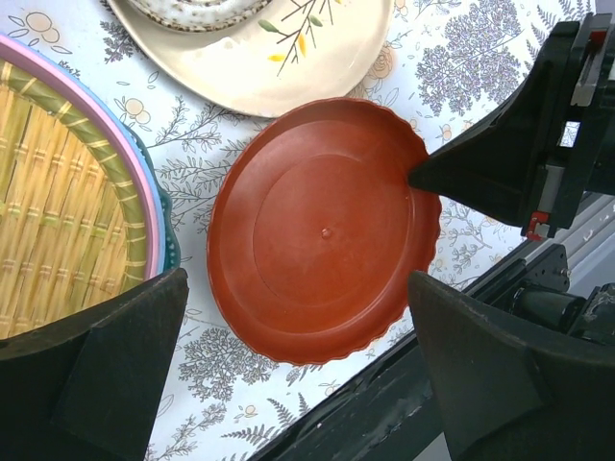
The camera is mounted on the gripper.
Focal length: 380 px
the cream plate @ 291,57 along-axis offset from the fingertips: 18 cm
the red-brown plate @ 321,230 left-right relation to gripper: Right
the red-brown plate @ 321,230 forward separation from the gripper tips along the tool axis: 8 cm
